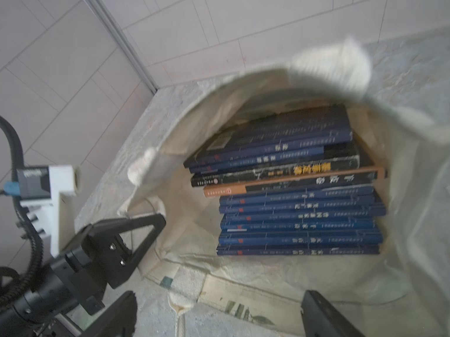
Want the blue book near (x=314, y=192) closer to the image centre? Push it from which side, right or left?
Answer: Right
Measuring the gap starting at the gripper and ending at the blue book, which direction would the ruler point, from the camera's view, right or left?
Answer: Right
